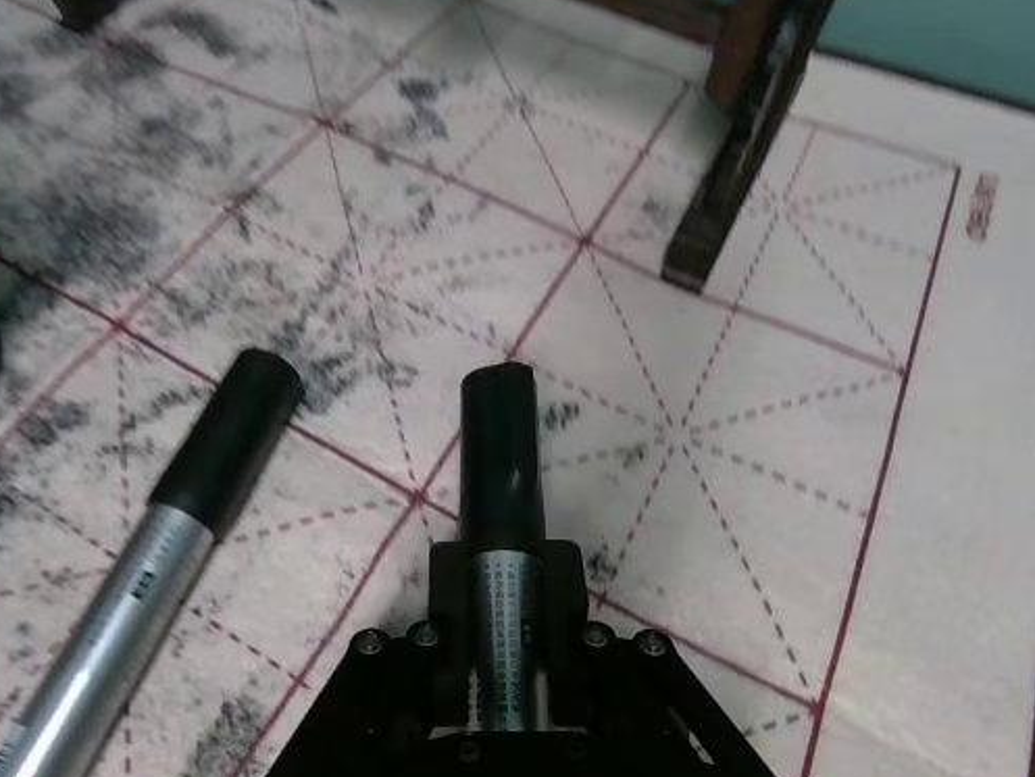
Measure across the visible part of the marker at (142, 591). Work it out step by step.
Physical size ~ 1.6 cm
Endpoints: (110, 572), (176, 611)
Size in pixels = sqrt((176 - 110)**2 + (611 - 572)**2) = 77 px
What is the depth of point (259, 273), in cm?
24.4
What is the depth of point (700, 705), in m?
0.124
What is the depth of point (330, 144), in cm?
27.8
